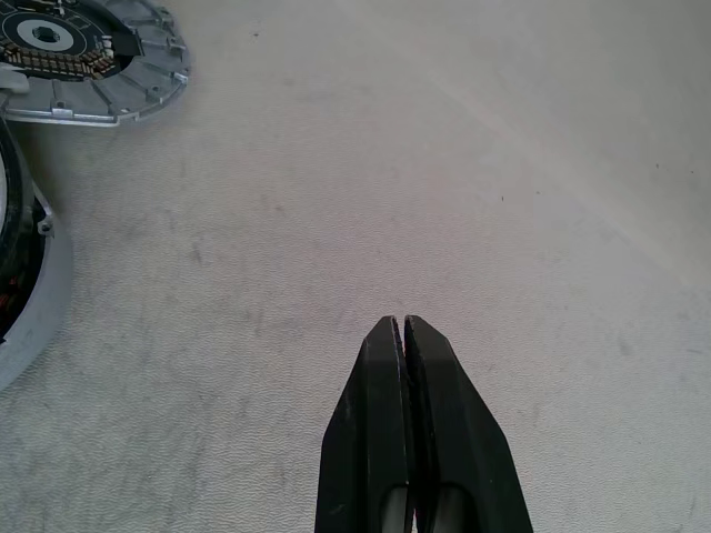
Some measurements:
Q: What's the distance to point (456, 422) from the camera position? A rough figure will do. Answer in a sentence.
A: The distance from the camera to point (456, 422) is 3 inches.
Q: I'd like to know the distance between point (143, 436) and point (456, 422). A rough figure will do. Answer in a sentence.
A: Between point (143, 436) and point (456, 422), the distance is 4 inches.
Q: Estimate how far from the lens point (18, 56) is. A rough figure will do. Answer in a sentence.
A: The image puts point (18, 56) at a depth of 6 inches.
